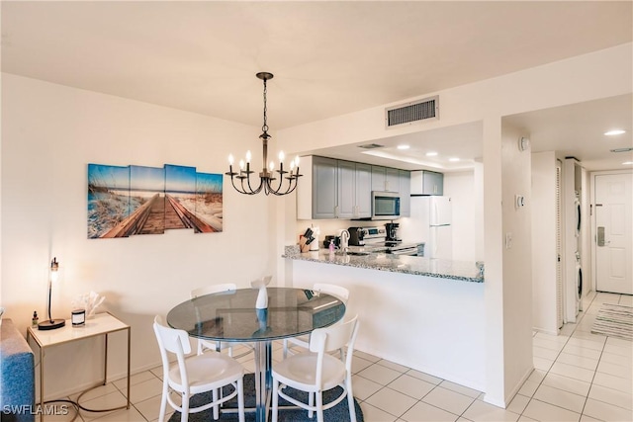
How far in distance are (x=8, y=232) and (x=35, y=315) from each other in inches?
25.0

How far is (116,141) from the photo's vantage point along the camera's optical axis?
303cm

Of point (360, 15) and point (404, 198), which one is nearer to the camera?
point (360, 15)

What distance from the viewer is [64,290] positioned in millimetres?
2781

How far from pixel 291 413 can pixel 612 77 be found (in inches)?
122

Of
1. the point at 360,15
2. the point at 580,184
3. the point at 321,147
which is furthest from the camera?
the point at 580,184

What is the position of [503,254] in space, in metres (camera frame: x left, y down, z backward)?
(-1.41, 0.33, -2.61)

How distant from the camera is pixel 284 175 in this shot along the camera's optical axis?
4301mm

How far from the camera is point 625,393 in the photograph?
2779 mm

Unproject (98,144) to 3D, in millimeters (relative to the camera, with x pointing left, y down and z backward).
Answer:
(1847, -561, -2938)

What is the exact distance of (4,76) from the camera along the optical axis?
2.52 meters

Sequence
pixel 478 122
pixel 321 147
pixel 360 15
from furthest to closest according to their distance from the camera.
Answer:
pixel 321 147 > pixel 478 122 > pixel 360 15

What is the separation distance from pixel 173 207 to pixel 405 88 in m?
2.38

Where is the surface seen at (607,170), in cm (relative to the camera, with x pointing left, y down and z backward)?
(-522, -73, -621)

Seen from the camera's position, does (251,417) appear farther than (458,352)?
No

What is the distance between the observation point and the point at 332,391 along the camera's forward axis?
2.82 meters

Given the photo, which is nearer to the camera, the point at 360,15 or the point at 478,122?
the point at 360,15

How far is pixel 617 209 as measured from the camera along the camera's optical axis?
6145mm

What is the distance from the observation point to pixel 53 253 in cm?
272

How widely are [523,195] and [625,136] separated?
1.26 metres

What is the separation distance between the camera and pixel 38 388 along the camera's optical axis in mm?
2674

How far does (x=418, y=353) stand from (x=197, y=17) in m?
3.17

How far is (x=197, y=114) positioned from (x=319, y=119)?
50.3 inches
